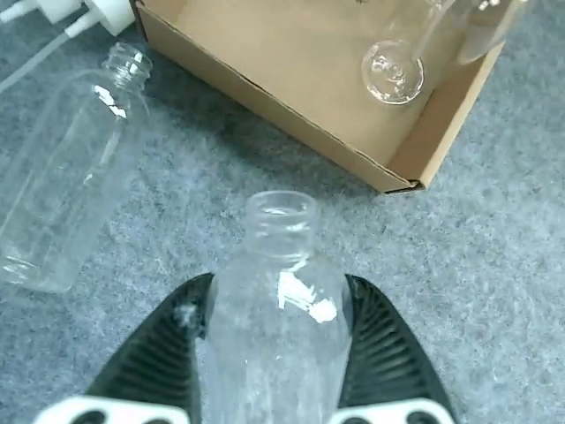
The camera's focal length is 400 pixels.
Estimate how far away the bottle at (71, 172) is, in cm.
18.9
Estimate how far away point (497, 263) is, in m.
0.235
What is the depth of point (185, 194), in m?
0.203
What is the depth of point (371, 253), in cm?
22.0
